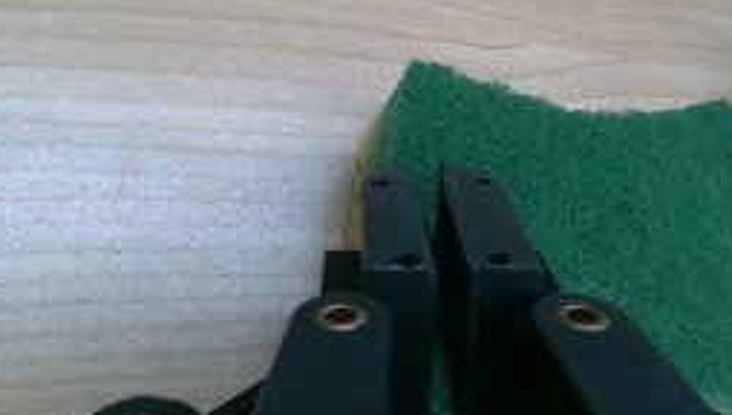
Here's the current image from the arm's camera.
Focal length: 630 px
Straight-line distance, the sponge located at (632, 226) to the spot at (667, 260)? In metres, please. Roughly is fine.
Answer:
about 0.01 m
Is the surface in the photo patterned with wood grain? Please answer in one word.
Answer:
Yes
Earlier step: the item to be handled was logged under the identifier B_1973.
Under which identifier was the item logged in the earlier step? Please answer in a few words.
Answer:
Identifier B_1973
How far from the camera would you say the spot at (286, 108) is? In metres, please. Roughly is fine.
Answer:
about 0.14 m
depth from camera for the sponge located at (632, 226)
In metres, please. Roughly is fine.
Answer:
about 0.12 m
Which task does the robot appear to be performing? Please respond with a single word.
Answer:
Grasping
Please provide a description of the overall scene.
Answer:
A black two-jaw gripper extends into view from the bottom of the image, with its jaws close together. Beyond and beneath it lies a sponge with a rough green upper layer and a yellowish side, resting on a pale surface with a wood-grain pattern.
